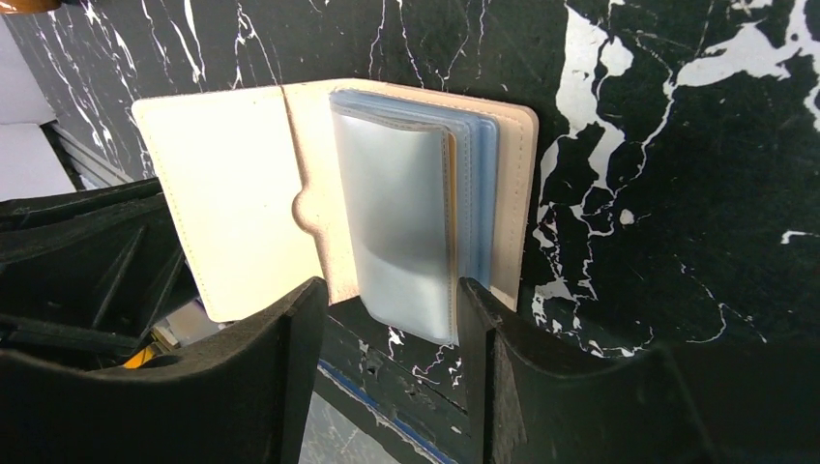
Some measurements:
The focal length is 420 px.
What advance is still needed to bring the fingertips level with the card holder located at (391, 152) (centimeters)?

In the gripper's forward direction, the gap from the tips to the card holder located at (391, 152) measures 2.2 centimeters.

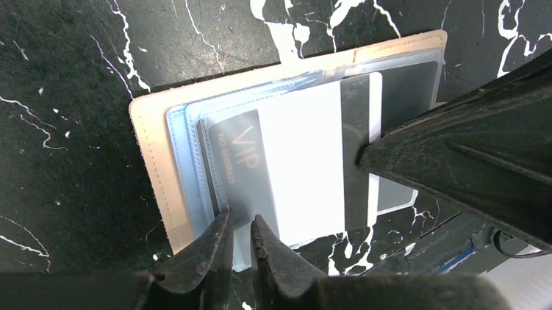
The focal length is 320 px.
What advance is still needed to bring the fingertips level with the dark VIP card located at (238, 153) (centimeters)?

In the gripper's forward direction, the gap from the tips to the dark VIP card located at (238, 153) measures 1.4 centimeters.

